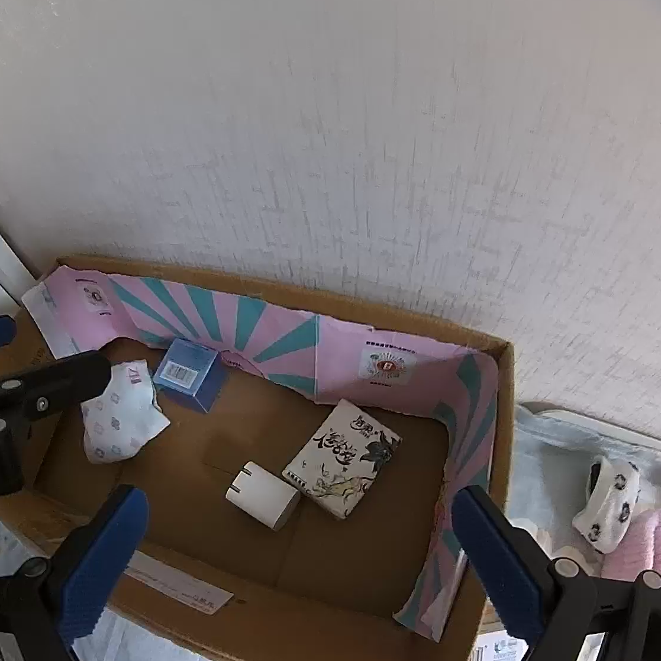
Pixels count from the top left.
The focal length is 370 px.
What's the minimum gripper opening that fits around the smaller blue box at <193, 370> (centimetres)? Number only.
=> 4.7
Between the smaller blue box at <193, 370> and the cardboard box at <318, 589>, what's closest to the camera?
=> cardboard box
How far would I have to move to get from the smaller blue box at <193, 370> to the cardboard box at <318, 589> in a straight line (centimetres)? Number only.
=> 16.8
